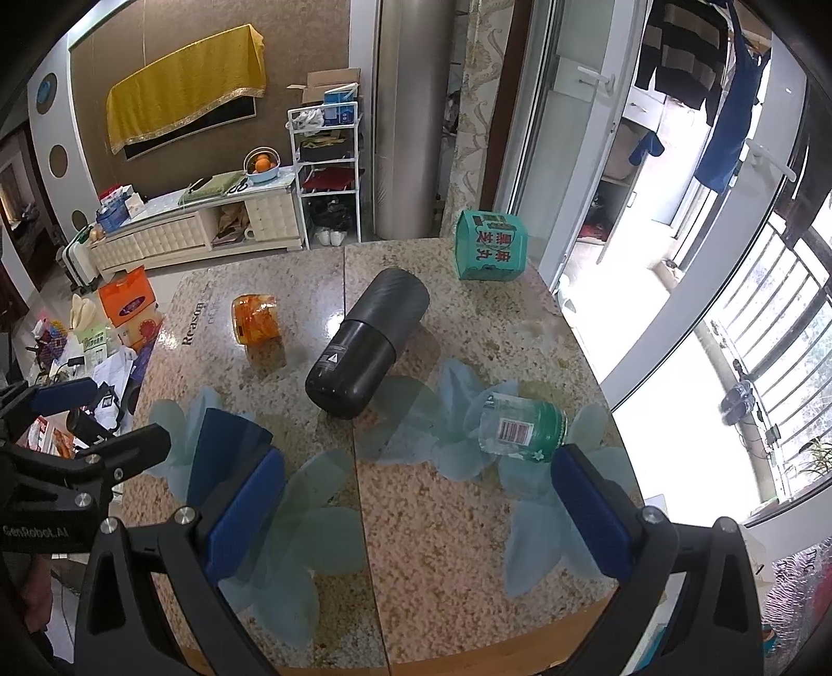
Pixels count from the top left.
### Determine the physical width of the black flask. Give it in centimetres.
About 6.9 cm

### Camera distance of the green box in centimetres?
About 41.8 cm

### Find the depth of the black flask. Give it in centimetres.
About 30.0 cm

